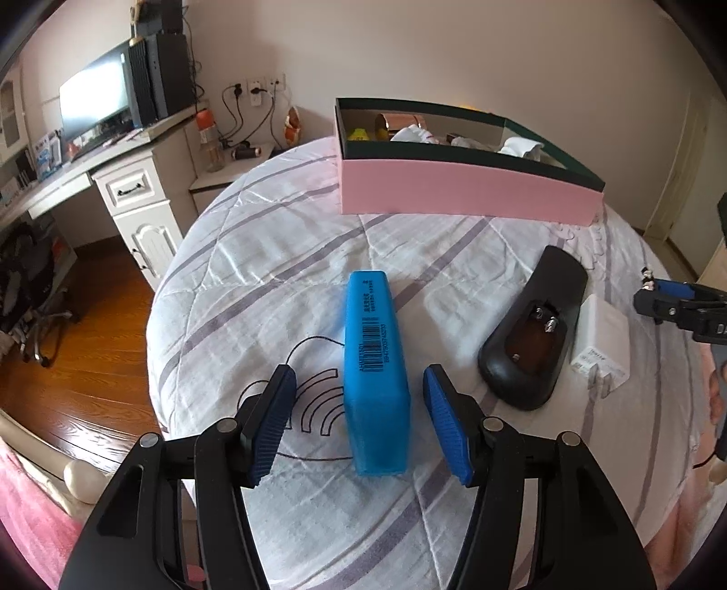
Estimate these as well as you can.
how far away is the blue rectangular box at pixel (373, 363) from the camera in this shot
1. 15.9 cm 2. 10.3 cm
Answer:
2. 10.3 cm
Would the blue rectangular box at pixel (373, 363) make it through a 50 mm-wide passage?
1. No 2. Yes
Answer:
2. Yes
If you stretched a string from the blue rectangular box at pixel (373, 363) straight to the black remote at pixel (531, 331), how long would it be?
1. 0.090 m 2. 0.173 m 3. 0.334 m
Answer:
1. 0.090 m
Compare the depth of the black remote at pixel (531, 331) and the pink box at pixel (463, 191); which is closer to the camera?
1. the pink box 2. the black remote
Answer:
2. the black remote
